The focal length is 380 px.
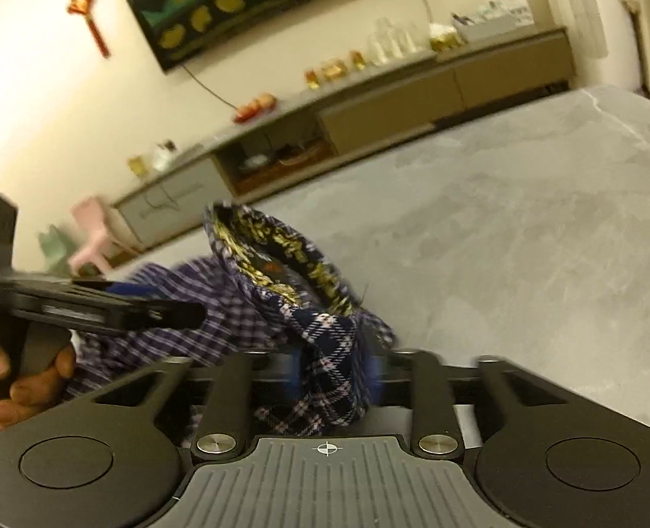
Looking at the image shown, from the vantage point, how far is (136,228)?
1.733 metres

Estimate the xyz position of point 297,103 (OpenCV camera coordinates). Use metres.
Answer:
(-0.117, -0.676, 1.486)

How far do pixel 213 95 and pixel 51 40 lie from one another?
110.2 centimetres

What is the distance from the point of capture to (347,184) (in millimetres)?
573

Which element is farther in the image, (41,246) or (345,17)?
(41,246)

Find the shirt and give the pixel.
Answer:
(324, 376)

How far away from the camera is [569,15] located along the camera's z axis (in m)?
1.056

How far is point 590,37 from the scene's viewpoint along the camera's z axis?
1.042 meters

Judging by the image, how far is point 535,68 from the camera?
1.209 m

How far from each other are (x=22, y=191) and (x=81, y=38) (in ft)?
3.833

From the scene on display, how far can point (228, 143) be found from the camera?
150.3 cm

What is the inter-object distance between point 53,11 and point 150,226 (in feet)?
4.664

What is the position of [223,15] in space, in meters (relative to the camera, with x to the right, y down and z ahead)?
(-0.447, -1.078, 1.344)

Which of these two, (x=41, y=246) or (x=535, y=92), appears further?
(x=41, y=246)

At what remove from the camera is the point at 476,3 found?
4.357 ft

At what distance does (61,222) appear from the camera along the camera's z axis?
2080 millimetres
